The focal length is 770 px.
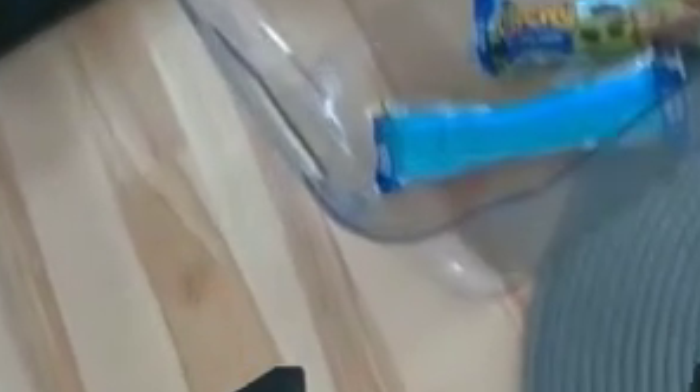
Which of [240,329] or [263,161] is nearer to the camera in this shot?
[240,329]

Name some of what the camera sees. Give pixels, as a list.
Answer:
- clear plastic container [320, 114]

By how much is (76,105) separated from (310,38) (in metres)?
0.13

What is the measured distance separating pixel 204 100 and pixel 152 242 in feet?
0.24

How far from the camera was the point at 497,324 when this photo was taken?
0.30 meters

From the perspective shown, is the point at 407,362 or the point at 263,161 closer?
the point at 407,362

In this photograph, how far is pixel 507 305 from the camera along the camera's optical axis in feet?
0.99

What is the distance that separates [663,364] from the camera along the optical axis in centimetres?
27.1

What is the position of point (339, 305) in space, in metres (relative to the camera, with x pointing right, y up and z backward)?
(-0.004, -0.047, -0.327)

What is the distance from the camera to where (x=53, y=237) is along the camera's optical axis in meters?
0.39

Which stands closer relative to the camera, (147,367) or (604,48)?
(604,48)

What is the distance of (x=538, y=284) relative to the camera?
30.1cm

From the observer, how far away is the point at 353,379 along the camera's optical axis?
312 millimetres

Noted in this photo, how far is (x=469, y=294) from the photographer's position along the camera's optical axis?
1.014 ft

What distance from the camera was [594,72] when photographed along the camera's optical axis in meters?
0.30

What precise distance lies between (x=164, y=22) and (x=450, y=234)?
0.20 m

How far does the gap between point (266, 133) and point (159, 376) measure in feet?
0.40

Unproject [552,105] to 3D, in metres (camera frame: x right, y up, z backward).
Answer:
(0.078, 0.035, -0.293)
